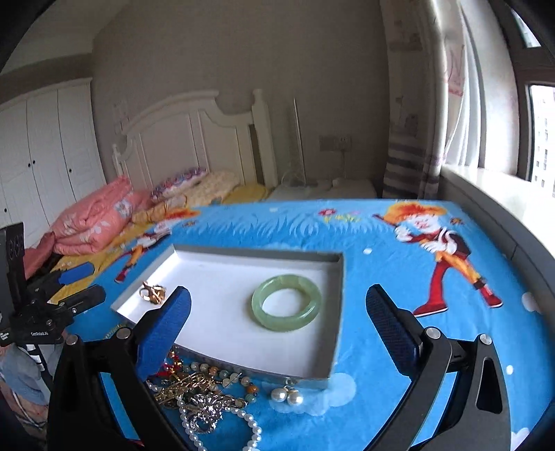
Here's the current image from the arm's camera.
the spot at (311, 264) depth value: 28.5cm
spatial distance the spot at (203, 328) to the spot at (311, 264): 16.2cm
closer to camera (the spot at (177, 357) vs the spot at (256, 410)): the spot at (256, 410)
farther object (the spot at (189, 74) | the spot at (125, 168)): the spot at (125, 168)
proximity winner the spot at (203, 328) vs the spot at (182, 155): the spot at (203, 328)
